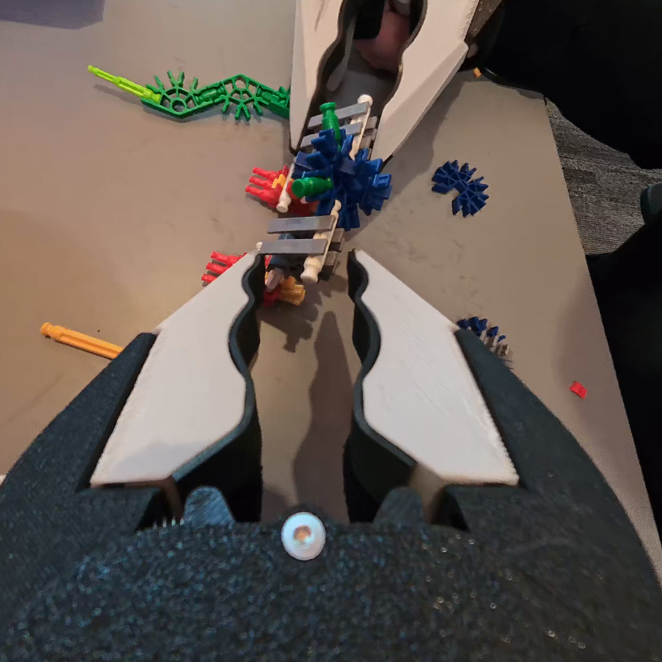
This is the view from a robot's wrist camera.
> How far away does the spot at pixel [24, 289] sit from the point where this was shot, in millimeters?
approx. 161 millimeters
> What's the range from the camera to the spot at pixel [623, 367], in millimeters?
approx. 292 millimeters
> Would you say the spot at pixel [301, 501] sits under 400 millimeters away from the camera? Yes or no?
yes
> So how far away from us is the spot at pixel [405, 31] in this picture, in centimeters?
approx. 19.7 centimeters
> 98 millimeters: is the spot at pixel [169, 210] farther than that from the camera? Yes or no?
yes
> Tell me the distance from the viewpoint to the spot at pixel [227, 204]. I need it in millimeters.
approx. 197 millimeters
